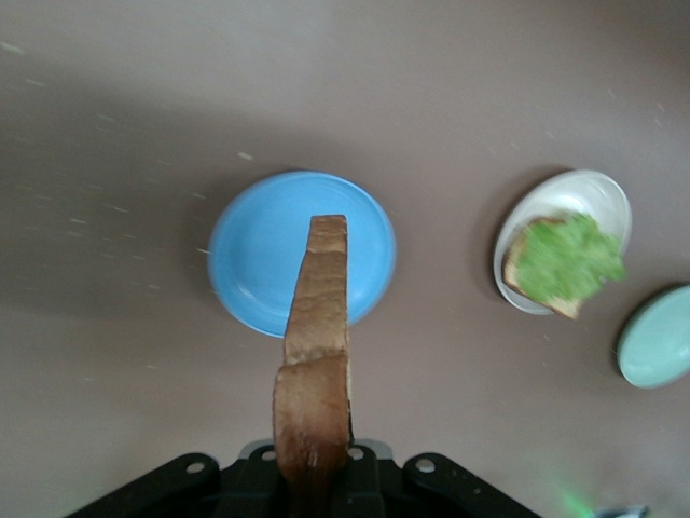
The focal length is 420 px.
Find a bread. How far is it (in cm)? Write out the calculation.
Position in the image: (313, 380)
Endpoints: (281, 367), (349, 366)
Size in pixels = sqrt((349 - 281)**2 + (367 - 366)**2) = 68 px
Actual size ~ 1.7 cm
Distance from the camera = focal length * actual size / size in pixels = 420 * 1.7 / 68 = 10.5 cm
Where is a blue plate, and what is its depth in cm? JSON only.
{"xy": [257, 247], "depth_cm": 45.5}
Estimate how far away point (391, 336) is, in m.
0.565
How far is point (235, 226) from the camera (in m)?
0.432
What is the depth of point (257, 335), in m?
0.512
